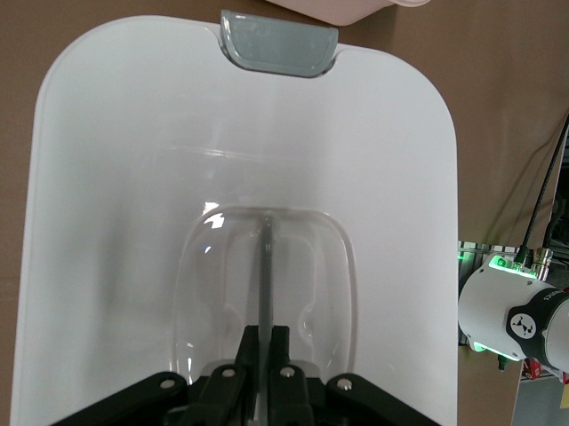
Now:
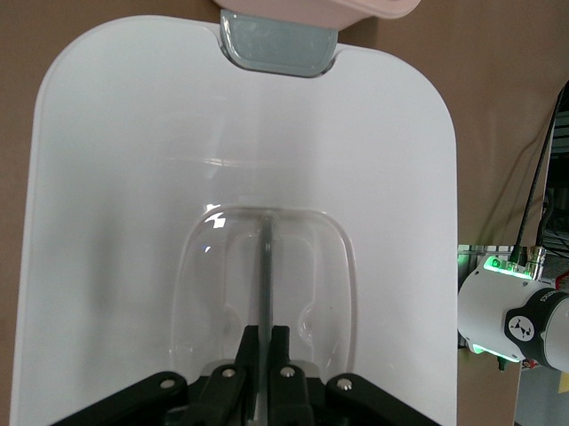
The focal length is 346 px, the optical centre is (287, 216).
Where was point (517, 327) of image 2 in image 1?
[519, 324]
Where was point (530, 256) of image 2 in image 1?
[536, 257]
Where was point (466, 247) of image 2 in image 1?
[472, 244]
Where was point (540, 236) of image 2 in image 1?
[547, 238]
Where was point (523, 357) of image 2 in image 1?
[523, 355]
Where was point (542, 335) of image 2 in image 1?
[544, 333]
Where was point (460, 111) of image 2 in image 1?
[472, 109]
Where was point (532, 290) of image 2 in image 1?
[536, 289]
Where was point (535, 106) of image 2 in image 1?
[549, 108]
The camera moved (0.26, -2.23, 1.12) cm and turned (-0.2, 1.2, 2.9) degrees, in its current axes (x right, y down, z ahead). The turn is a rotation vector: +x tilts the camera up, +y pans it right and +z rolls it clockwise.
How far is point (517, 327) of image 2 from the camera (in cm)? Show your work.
In image 1: (519, 324)
Lens distortion: small
Corrected for the turn = (519, 324) rotated by (0.2, -1.2, -2.9) degrees = (513, 310)
Parallax in y = 310 - 327 = -17 px
Pixels from centre = 310 - 216 = 94 px
Depth = (focal length * move down - pixels from centre * move ahead) / parallax = (346 * (-2.23) - 94 * 1.12) / (-17) = (-771.58 - 105.28) / (-17) = -876.86 / (-17) = 51.6 cm
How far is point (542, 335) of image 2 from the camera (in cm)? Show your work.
In image 1: (544, 333)
Lens distortion: small
Corrected for the turn = (544, 333) rotated by (0.2, -1.2, -2.9) degrees = (538, 317)
Parallax in y = 317 - 335 = -18 px
Pixels from centre = 317 - 216 = 101 px
Depth = (focal length * move down - pixels from centre * move ahead) / parallax = (346 * (-2.23) - 101 * 1.12) / (-18) = (-771.58 - 113.12) / (-18) = -884.7 / (-18) = 49.2 cm
